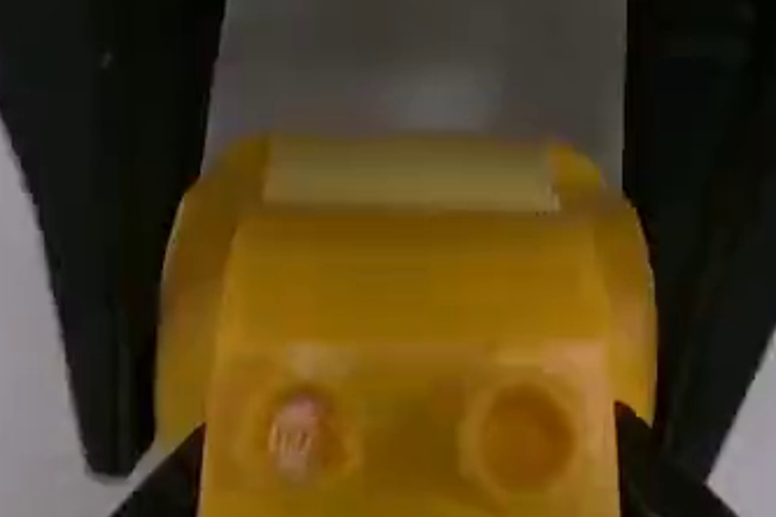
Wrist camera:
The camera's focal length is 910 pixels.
### How far off is the yellow block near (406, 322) from the hand's fingertips?
A) 1.3 cm
B) 2.7 cm
B

